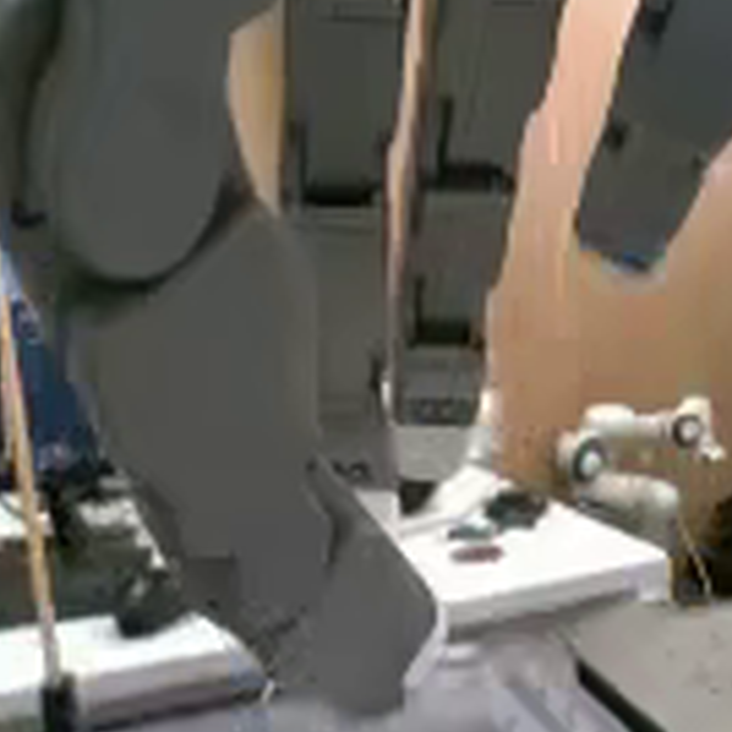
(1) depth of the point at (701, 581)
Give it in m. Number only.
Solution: 2.74
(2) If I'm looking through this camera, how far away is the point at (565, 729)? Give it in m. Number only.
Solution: 0.29
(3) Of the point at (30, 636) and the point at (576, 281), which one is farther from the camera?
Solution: point at (576, 281)
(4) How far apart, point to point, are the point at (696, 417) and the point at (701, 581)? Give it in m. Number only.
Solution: 0.51
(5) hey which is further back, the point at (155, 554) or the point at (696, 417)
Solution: point at (696, 417)
